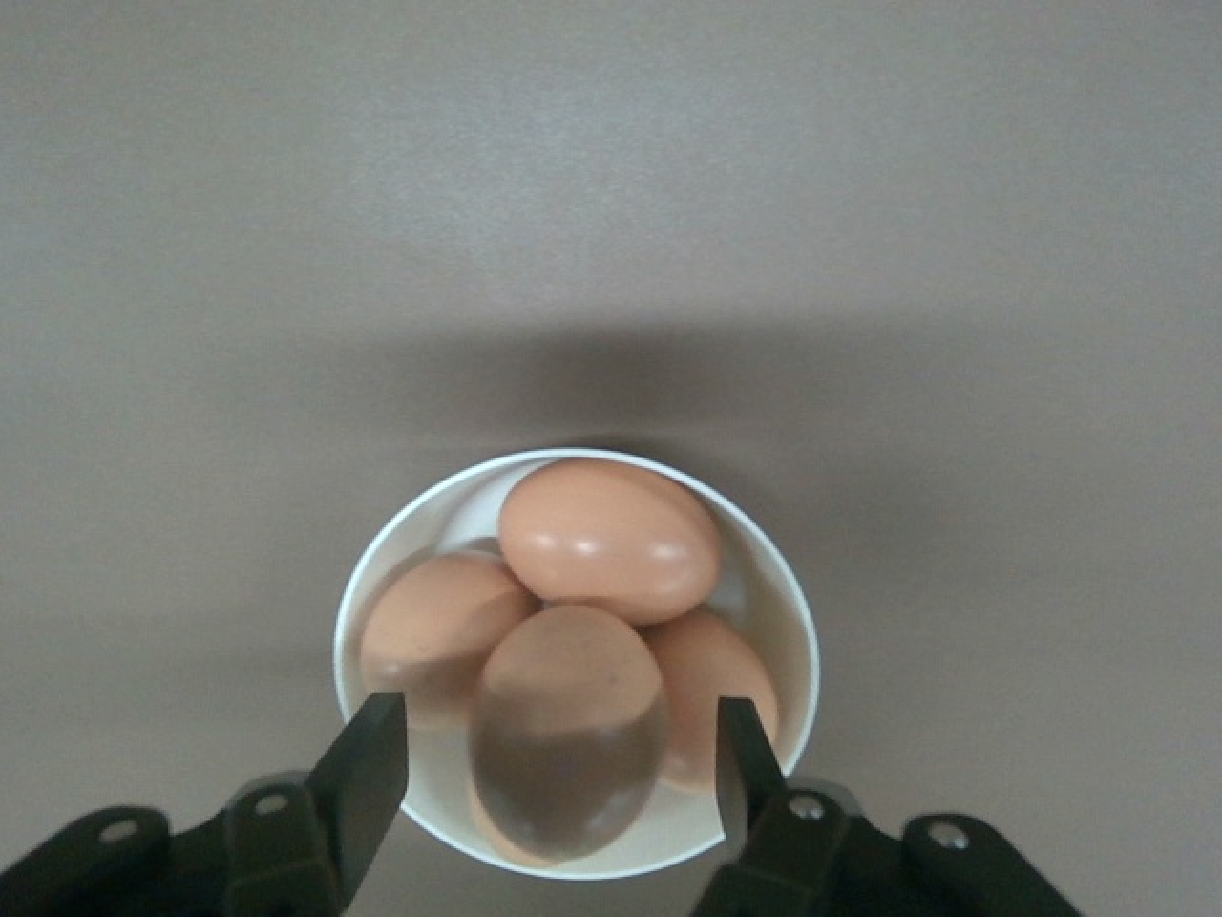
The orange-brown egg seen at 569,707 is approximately 1.7 inches in width.
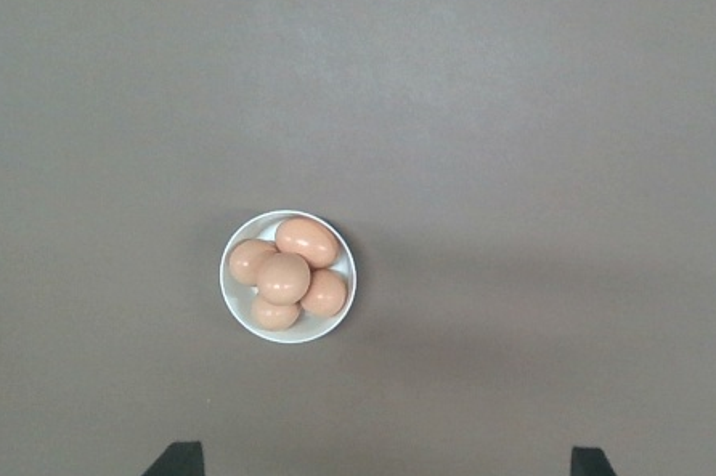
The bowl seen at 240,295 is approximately 4.7 inches in width.
